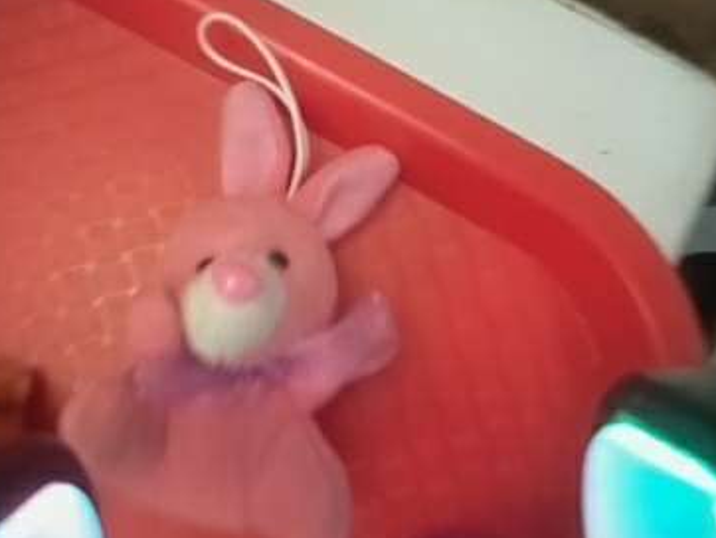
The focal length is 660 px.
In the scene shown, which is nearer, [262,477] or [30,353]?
[262,477]

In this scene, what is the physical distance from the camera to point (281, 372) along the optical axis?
12.1 centimetres

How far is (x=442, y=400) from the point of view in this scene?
0.146 metres

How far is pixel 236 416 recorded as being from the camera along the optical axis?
0.383ft

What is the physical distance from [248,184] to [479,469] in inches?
3.13

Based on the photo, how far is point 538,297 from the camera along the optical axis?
0.149 metres

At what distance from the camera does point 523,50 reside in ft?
0.513

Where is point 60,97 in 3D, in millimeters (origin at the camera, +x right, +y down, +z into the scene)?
(-69, -40, 147)

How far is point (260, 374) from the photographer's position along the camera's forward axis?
4.76 inches

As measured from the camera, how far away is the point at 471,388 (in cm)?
14.6

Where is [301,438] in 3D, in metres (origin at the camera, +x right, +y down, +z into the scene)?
(-0.010, 0.031, 0.119)

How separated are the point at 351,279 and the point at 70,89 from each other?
79mm

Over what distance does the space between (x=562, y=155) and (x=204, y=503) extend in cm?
11.0

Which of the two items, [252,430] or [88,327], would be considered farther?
[88,327]

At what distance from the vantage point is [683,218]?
0.510ft

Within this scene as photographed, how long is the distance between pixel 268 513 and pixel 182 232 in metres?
0.054

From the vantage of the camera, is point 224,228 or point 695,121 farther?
point 695,121

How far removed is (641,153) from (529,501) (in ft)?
0.282

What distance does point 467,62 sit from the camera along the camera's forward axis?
15.5cm

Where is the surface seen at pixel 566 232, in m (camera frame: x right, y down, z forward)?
(0.044, -0.008, 0.139)

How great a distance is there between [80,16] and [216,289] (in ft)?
0.286
